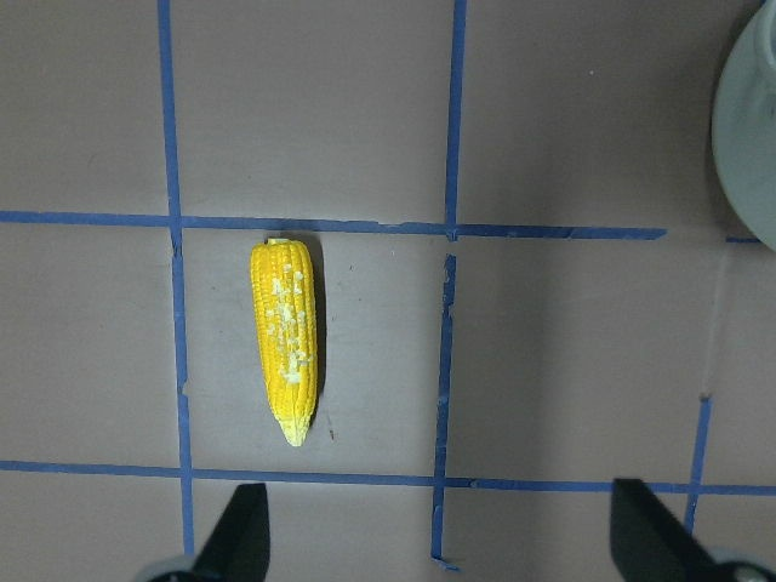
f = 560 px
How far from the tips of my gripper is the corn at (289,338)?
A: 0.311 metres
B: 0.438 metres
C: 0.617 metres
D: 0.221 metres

A

